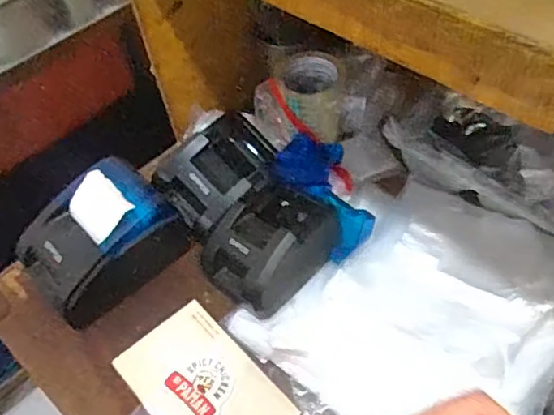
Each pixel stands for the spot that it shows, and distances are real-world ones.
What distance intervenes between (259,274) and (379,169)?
0.839 ft

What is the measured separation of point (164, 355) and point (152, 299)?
11.9cm

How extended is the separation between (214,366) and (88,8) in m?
0.979

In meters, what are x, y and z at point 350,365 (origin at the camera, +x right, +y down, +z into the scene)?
(0.080, 0.174, 0.632)

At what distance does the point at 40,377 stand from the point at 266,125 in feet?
1.423

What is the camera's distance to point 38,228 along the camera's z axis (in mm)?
720

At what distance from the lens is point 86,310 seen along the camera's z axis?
26.98 inches

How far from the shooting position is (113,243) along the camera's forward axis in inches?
26.69

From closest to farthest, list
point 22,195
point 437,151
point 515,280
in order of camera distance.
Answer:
point 515,280 → point 437,151 → point 22,195

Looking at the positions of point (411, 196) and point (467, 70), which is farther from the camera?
point (411, 196)

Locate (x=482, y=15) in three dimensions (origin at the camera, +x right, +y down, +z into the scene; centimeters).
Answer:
(13.4, -12.5, 37.3)

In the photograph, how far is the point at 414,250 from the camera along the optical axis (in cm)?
68.4

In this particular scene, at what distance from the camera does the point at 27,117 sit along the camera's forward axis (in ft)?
3.978

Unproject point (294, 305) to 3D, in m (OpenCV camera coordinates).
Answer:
(0.020, 0.115, 0.679)

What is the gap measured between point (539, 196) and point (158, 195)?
43.1 centimetres

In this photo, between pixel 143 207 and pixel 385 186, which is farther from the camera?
pixel 385 186

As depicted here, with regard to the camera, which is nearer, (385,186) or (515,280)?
(515,280)

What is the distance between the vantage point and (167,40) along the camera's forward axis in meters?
0.762

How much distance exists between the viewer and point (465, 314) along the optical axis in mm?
633

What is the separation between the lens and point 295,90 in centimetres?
78.4

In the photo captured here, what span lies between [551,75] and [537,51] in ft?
0.058

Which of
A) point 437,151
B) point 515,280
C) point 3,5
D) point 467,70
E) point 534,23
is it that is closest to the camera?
point 534,23

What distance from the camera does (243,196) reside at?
72.2cm
